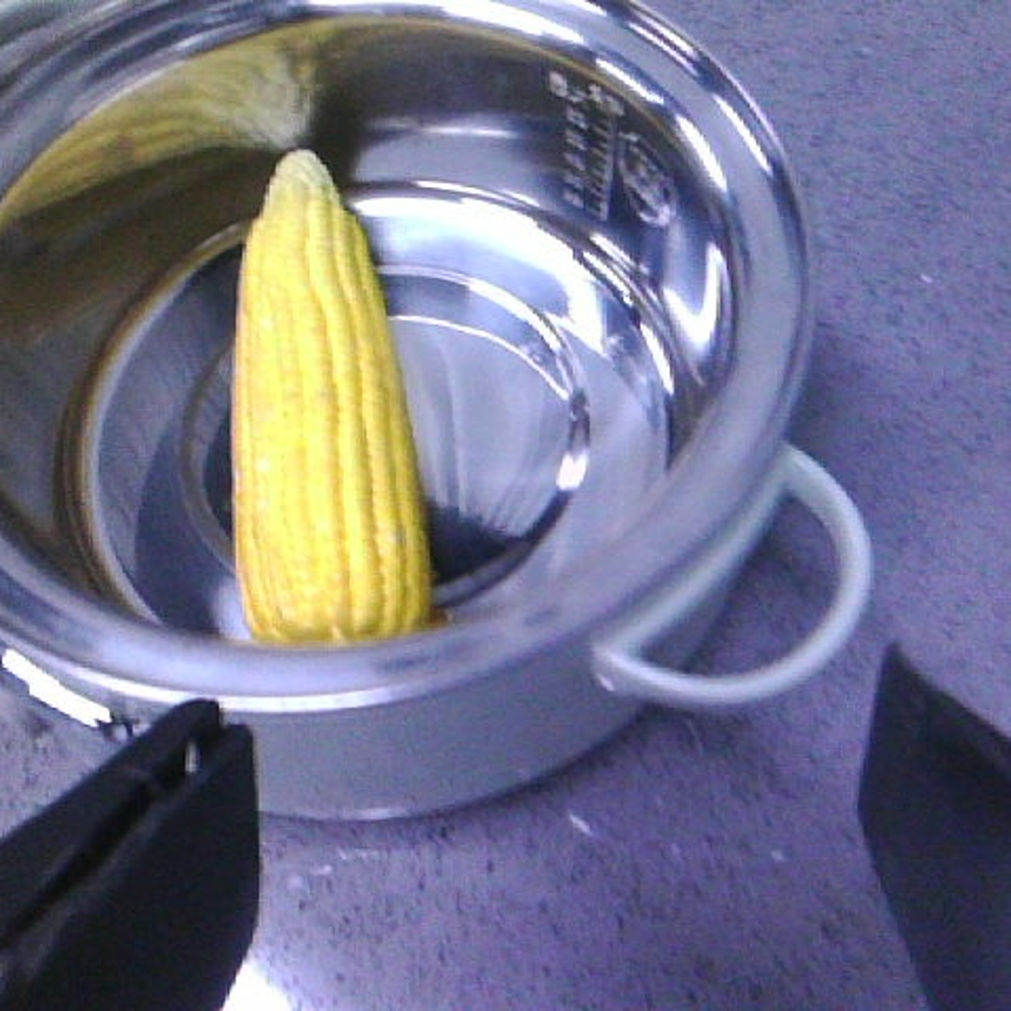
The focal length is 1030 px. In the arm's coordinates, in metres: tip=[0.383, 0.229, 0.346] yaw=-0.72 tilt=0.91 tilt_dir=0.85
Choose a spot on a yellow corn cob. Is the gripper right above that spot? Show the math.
Yellow corn cob: pixel (321, 424)
Where the gripper would land: (561, 986)
Gap right in the image ≈ -0.062 m
Gap up in the image ≈ 0.129 m
Image right, in the arm's axes = (cos(yaw), sin(yaw)) = (cos(-0.72), sin(-0.72)) = (0.752, -0.659)
Image up, in the arm's axes = (-sin(yaw), cos(yaw)) = (0.659, 0.752)
Move = gap right * image right + gap up * image up = -0.062 * (0.752, -0.659) + 0.129 * (0.659, 0.752) = (0.038, 0.138) m
Goal = tip + move = (0.383, 0.229) + (0.038, 0.138) = (0.421, 0.367) m
Distance to move = sqrt(0.038^2 + 0.138^2) = 0.143 m
Lined up (within 0.02 m)? 0.143 >= 0.02, so no
